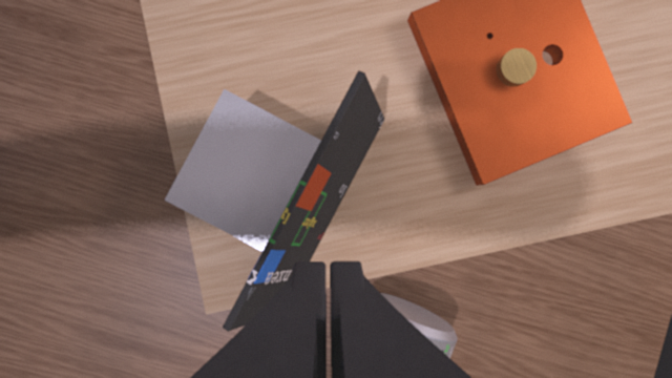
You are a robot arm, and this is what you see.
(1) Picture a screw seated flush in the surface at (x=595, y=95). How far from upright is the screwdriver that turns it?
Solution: 0 degrees
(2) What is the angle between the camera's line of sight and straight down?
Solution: 1 degree
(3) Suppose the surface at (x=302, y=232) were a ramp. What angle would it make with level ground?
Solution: 72 degrees
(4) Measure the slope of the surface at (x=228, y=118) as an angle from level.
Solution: 0 degrees
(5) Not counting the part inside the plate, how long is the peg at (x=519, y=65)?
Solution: 0.9 centimetres
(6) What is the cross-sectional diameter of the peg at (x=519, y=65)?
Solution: 2.6 centimetres
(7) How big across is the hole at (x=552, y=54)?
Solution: 1.6 centimetres
